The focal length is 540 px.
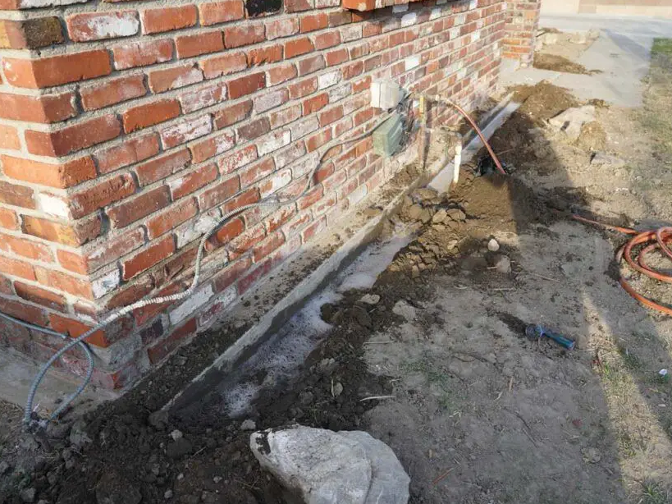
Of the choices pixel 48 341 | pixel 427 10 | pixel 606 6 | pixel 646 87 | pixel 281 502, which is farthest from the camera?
pixel 606 6

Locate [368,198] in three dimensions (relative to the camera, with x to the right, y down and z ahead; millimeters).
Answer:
(222, -370, 3739)

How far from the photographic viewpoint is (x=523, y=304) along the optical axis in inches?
119

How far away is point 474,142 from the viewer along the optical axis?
204 inches

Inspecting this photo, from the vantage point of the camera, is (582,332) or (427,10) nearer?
(582,332)

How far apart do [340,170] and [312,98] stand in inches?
22.5

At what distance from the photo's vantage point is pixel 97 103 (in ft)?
5.64

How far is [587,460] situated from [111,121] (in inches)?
84.9

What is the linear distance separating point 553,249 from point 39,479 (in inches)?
123

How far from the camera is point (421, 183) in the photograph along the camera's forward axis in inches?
169

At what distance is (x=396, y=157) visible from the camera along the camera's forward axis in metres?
4.10

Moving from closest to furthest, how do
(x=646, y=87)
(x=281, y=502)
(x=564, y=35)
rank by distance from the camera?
1. (x=281, y=502)
2. (x=646, y=87)
3. (x=564, y=35)

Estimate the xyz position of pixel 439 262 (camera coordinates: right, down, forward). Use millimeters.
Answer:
(658, 65, 3431)

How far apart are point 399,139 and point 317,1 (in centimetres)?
128

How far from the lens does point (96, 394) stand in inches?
83.8

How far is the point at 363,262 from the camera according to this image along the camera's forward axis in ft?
11.3

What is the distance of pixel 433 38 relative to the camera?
4.24 meters

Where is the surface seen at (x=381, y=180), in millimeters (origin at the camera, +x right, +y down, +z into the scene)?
(329, -514, 3929)

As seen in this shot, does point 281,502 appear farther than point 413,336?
No

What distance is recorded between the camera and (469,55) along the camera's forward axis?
5167 mm

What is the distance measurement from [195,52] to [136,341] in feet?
3.67

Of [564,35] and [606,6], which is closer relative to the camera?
[564,35]

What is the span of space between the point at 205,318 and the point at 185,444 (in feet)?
2.08
